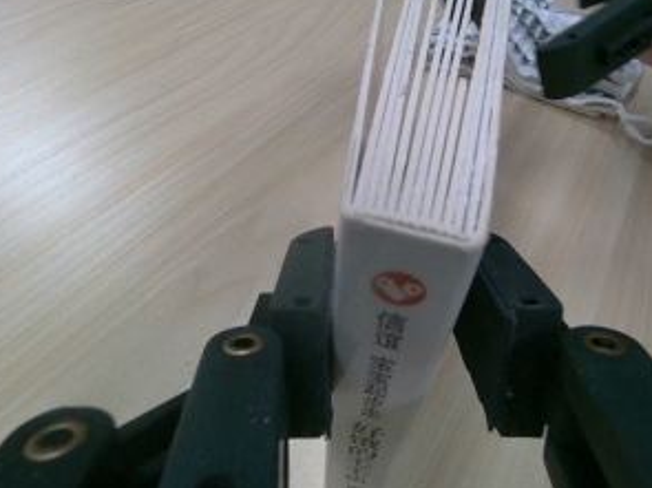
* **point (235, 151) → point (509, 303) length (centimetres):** 21.0
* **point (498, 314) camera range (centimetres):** 7.7
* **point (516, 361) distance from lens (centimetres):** 7.4
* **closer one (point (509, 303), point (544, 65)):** point (509, 303)
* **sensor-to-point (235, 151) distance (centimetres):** 26.0
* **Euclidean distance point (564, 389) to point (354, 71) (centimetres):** 28.9
